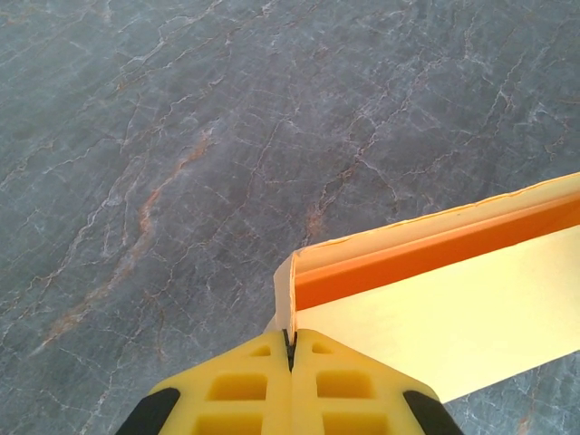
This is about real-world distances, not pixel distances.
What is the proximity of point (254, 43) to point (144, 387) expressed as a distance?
271 millimetres

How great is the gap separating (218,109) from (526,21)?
29.5 cm

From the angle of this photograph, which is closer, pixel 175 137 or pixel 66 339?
pixel 66 339

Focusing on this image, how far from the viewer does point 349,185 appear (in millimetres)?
254

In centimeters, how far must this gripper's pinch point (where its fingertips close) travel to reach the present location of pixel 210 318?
13.4

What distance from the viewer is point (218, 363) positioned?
7.2 centimetres

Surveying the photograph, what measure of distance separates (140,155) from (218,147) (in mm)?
56

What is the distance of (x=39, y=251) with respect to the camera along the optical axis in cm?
22.7

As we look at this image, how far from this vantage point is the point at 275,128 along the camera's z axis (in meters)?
0.270

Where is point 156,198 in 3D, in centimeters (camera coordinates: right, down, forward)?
(-8.9, -1.3, 24.4)

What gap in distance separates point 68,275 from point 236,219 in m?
0.111

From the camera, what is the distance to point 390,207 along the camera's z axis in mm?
249

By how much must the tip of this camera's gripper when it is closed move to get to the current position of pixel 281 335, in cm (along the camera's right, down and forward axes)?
(-0.2, -0.6, -0.8)

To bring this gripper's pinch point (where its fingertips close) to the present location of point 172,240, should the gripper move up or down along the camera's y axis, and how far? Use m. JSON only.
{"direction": "up", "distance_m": 0.020}

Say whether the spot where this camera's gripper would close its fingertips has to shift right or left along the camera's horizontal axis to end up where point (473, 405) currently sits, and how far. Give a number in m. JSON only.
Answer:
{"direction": "right", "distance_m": 0.107}

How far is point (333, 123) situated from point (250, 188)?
84mm

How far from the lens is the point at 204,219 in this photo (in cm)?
24.0

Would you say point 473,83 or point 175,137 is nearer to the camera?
point 175,137

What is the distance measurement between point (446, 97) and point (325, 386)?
28.2 cm

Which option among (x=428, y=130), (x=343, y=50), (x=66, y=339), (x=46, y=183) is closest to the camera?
(x=66, y=339)

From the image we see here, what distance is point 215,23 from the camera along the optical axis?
1.015 ft

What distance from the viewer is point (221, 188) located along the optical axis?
24.9 cm

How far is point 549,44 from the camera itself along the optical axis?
0.315 m

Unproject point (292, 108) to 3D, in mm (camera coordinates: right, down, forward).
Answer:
(5, -86, 278)

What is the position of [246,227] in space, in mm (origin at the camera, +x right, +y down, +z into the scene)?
(-26, 6, 239)

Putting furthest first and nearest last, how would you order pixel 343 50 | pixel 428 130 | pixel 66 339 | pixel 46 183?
pixel 343 50
pixel 428 130
pixel 46 183
pixel 66 339
